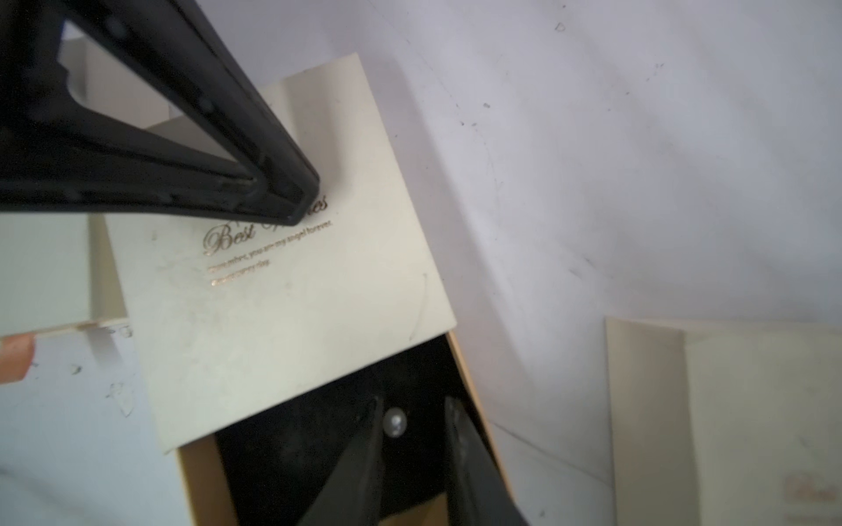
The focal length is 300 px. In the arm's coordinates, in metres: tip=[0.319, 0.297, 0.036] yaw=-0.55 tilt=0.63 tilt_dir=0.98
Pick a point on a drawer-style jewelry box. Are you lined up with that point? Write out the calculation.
Drawer-style jewelry box: at (282, 318)
Going straight down, the gripper lands at: (413, 412)
Gap right in the image: about -0.041 m
Gap up in the image: about 0.030 m
Image right, in the arm's axes = (cos(yaw), sin(yaw)) = (cos(-0.55), sin(-0.55)) = (0.853, -0.523)
Image up, in the arm's axes = (-sin(yaw), cos(yaw)) = (0.523, 0.853)
Move = gap right * image right + gap up * image up = -0.041 * (0.853, -0.523) + 0.030 * (0.523, 0.853) = (-0.019, 0.047) m
New position = tip + move = (0.319, 0.297) + (-0.019, 0.047) = (0.300, 0.344) m
Length of the move = sqrt((-0.019)^2 + 0.047^2) = 0.051 m
Lined up (within 0.02 m)? 0.051 >= 0.02, so no
